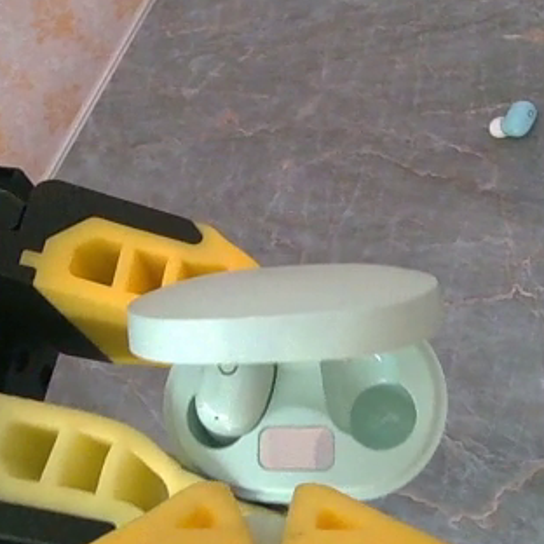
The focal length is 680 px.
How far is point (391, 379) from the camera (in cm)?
13.3
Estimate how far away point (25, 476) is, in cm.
13.2
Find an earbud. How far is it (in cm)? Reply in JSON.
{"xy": [234, 393], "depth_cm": 13.6}
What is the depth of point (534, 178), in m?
0.39
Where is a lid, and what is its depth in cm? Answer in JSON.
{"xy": [304, 312], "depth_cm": 10.9}
